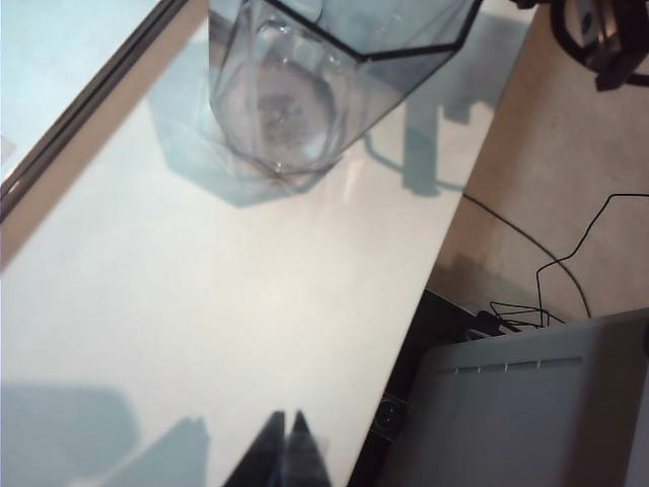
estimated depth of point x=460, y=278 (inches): 41.0
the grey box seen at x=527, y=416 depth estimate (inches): 20.5
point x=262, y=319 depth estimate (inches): 7.8
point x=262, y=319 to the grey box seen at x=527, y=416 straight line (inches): 17.3
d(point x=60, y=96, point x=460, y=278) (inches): 37.9
